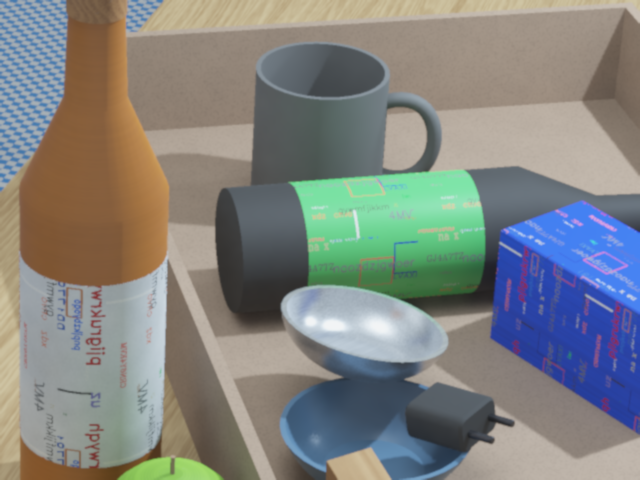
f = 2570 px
<question>Tell me the distance from the camera to the plug near (453,417). (Unit: m) Roughly is fine. Leave out the unit.</question>
<answer>1.4</answer>
<question>Tell me which of the surface at (131,74) and the bowl near (361,425) is more distant from the lens.</question>
<answer>surface at (131,74)</answer>
<question>distance from the surface at (214,412) to the bowl near (361,425)? (Unit: m) Roughly is fine. Leave out the unit.</question>
<answer>0.1</answer>
<question>what is distance of the mug near (324,123) to the camera
(Unit: m) Roughly is fine. Leave out the unit.</question>
<answer>1.6</answer>
<question>Estimate depth: the surface at (85,292). (Unit: m) Roughly is fine. Leave out the unit.</question>
<answer>1.3</answer>
<question>Tell me how far into the scene the surface at (511,143) sits, measured from the camera. (Unit: m) Roughly is fine. Leave out the unit.</question>
<answer>1.8</answer>
<question>How far back is the surface at (46,58) relative to the surface at (511,208), as seen by the camera? (Unit: m) Roughly is fine. Leave out the unit.</question>
<answer>2.3</answer>
